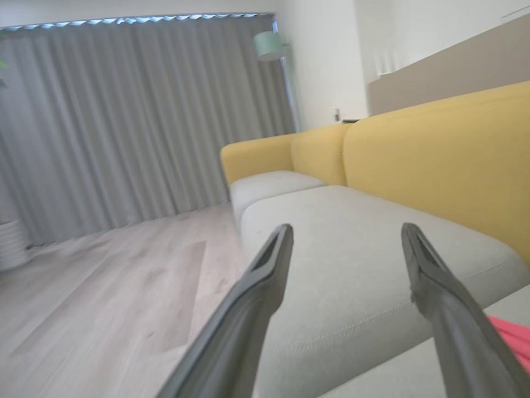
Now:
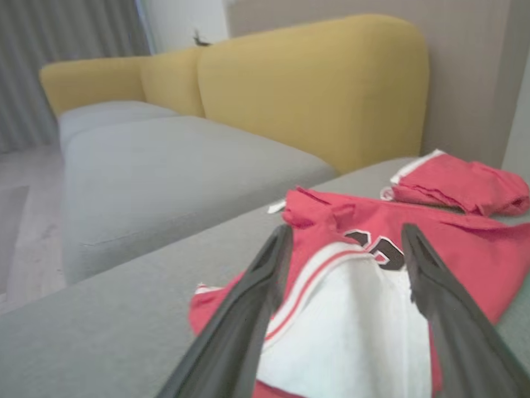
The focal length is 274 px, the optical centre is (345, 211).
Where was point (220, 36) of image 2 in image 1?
[360, 112]
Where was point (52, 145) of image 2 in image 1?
[221, 205]
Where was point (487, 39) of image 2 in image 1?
out of view
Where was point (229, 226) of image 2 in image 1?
hidden
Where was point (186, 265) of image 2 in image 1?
out of view
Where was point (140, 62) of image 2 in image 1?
[291, 138]
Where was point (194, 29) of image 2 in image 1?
[335, 109]
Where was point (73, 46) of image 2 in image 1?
[243, 129]
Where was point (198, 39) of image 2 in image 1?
[338, 116]
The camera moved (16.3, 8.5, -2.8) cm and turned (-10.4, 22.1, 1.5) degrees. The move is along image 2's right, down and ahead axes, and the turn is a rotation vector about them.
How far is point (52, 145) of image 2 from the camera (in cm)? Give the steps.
In image 1: (221, 205)
Lens distortion: too large to triangulate
Depth ≈ 229.5 cm
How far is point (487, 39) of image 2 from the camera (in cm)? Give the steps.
In image 1: out of view, so can't triangulate
Depth ≈ 69.0 cm
